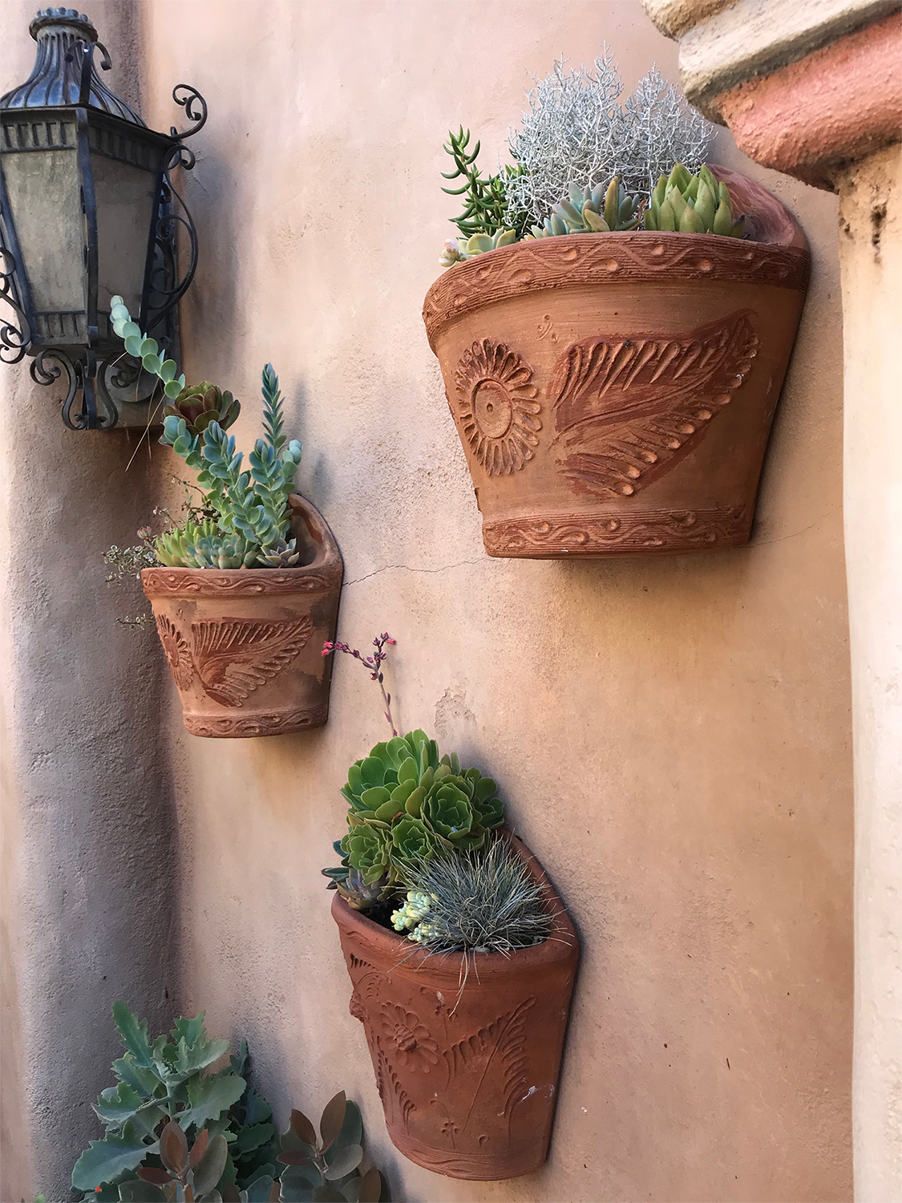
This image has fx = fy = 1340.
How far off is the wall-mounted clay pot near (622, 380) from the echeveria rosette near (410, 812)? I get 0.46 m.
Calculate the distance from the point at (479, 663) to the dried flower sprig near (370, 666). Looks like 0.16 m.
I want to know how far the dried flower sprig is from the camera. Somewhere near 1.47 m.
camera to the wall-mounted clay pot near (622, 380) distance pls 1.00 m.
